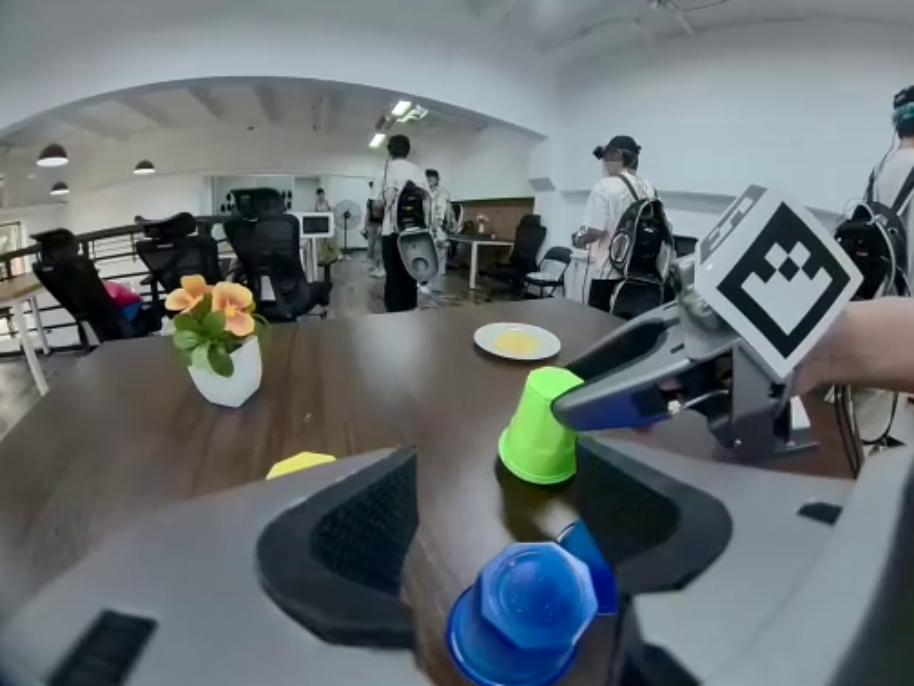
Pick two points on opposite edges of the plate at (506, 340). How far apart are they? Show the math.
Actual size ≈ 15.2 cm
Opposite edges: (476, 342), (559, 342)
Size in pixels = 559 − 476 = 83 px
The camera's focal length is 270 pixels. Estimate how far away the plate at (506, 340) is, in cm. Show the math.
Depth = focal length × actual size ÷ size in pixels = 270 × 15.2 ÷ 83 = 49.4 cm
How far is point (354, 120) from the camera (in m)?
4.222
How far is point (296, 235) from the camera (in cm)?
131.2
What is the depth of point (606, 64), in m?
2.236
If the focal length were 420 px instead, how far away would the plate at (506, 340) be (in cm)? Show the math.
Depth = focal length × actual size ÷ size in pixels = 420 × 15.2 ÷ 83 = 76.9 cm
